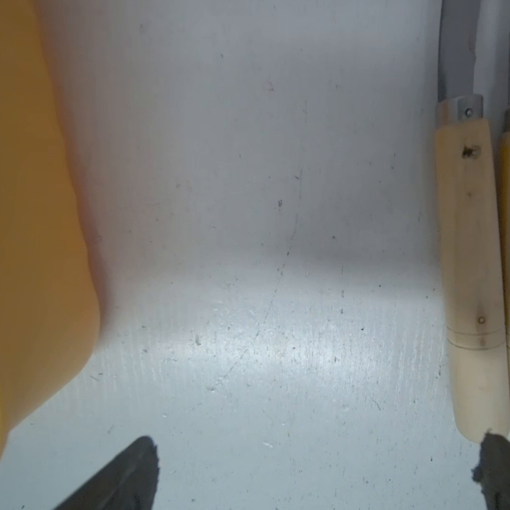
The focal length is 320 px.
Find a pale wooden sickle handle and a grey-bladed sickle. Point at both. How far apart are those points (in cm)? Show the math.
Pale wooden sickle handle: pixel (466, 190), depth ≈ 11.7 cm
Grey-bladed sickle: pixel (460, 62), depth ≈ 11.8 cm
Gap across the image ≈ 4.4 cm
Depth gap = 11.8 − 11.7 = 0.1 cm
Total distance = √(gap across the image² + depth gap²) = √(4.4² + 0.1²) = 4.4 cm
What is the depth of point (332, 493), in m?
0.168
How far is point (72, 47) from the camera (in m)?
0.136
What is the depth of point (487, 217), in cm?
11.9
